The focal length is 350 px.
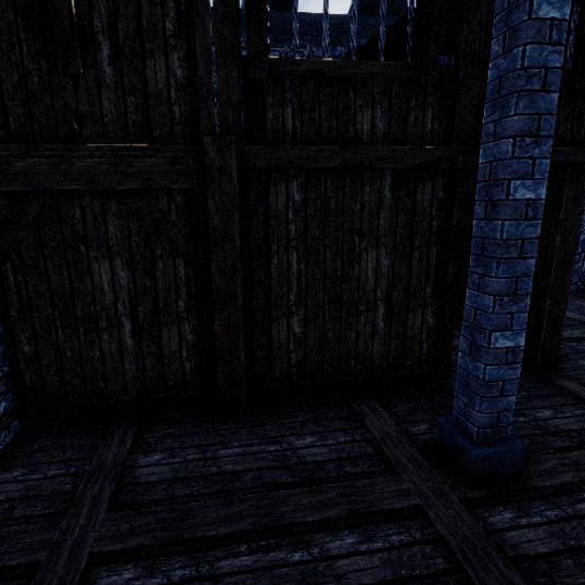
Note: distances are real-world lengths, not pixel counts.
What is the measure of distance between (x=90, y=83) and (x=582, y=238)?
39.8 ft

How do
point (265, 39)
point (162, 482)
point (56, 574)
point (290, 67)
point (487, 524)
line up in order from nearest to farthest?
point (56, 574), point (487, 524), point (162, 482), point (265, 39), point (290, 67)

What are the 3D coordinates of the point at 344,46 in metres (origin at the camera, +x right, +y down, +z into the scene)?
(1.30, -6.34, 8.92)

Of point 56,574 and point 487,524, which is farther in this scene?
point 487,524

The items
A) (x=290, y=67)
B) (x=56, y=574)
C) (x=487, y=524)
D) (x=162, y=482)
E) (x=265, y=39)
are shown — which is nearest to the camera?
(x=56, y=574)

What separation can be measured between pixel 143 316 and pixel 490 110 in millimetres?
3909

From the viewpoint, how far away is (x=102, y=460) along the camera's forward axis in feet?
11.3

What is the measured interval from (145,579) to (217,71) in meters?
4.45

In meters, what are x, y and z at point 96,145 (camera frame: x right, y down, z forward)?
(-2.04, -1.52, 3.44)

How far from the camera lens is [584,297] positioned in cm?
984

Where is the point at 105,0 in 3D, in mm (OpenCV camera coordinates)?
(-1820, -2832, 3208)

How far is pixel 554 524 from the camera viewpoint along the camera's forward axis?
9.66ft

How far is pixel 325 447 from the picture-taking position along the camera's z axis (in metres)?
3.77

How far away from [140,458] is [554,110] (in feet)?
15.6

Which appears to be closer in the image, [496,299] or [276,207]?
[496,299]

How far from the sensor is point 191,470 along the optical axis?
340 centimetres

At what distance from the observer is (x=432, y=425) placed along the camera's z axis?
418cm

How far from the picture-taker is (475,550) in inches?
106

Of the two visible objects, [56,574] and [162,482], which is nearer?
[56,574]

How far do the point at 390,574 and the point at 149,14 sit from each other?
5.23 metres

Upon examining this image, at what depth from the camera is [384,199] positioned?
4.26 meters

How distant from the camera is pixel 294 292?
430 cm

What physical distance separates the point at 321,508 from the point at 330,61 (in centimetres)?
440
